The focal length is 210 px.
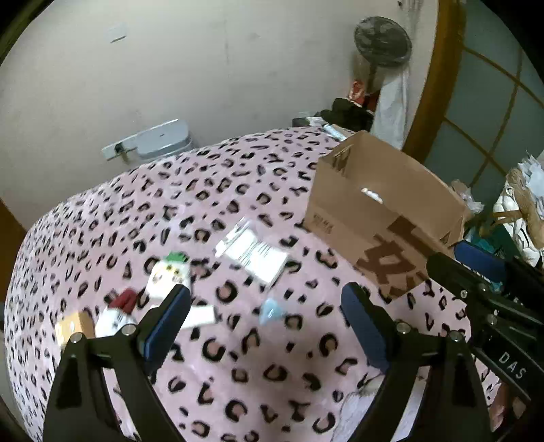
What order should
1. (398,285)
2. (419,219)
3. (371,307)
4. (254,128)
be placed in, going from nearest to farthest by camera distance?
1. (371,307)
2. (398,285)
3. (419,219)
4. (254,128)

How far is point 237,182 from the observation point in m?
0.478

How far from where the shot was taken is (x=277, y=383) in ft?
0.773

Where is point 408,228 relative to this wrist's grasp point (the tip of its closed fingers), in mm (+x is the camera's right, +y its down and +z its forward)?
(173, -34, 83)

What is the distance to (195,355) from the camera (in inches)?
10.04

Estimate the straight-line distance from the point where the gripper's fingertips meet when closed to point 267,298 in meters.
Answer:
0.201

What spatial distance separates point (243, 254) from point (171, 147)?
2.352 ft

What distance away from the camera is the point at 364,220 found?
0.881 feet

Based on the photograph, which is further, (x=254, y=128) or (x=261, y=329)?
(x=254, y=128)

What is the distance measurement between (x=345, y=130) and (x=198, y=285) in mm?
727

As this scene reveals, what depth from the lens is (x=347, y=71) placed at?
1064mm

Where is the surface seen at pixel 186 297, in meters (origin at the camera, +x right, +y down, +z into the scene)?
(-0.045, 0.039, 0.107)

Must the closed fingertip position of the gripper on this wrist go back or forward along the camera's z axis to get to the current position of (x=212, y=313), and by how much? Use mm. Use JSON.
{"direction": "forward", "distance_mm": 148}

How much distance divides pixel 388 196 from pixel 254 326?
336mm

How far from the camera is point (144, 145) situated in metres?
0.806

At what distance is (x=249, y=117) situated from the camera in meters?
1.161

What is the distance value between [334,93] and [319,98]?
13.2cm

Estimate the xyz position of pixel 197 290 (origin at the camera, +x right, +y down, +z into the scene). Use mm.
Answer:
(-113, 100, 316)

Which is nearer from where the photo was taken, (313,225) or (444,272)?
(444,272)

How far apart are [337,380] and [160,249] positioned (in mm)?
373

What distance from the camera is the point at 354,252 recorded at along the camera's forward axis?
32.7 cm

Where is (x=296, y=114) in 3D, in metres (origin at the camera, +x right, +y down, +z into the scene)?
(0.198, -0.765, 1.249)

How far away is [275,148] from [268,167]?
98 millimetres

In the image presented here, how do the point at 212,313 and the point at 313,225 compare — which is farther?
the point at 313,225

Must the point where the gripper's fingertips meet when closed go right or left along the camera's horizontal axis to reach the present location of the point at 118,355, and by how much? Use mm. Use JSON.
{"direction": "left", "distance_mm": 56}

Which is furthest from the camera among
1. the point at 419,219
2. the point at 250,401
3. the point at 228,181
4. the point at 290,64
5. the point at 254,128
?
the point at 254,128

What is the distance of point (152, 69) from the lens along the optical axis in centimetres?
71.2
